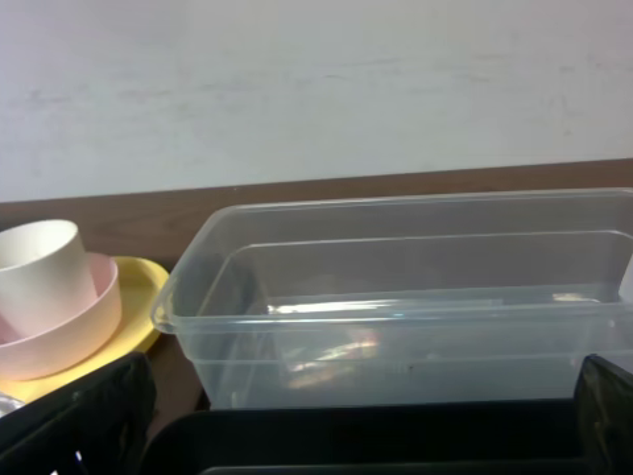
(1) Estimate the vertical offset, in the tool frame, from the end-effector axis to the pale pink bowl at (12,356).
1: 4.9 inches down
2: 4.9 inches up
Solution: 1
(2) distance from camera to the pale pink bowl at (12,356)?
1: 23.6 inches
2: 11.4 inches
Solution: 2
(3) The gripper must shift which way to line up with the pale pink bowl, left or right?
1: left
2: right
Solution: 1
